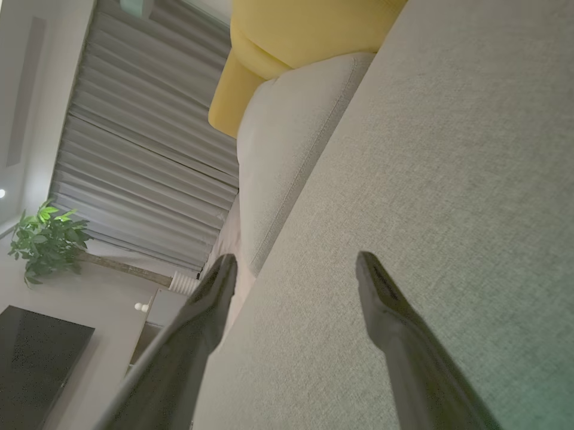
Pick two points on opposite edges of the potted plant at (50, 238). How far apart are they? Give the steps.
True span ≈ 77.7 cm
Opposite edges: (35, 283), (60, 211)
Apparent span = √((60 − 35)² + (283 − 211)²) = 76 px
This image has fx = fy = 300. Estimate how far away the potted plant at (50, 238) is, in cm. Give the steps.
Depth = focal length × true span / apparent span = 300 × 77.7 / 76 = 306.7 cm
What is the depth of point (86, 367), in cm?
240.7
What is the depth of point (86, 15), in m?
2.760
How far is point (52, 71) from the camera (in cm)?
290.7
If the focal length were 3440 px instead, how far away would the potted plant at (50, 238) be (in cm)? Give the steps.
Depth = focal length × true span / apparent span = 3440 × 77.7 / 76 = 3516.9 cm
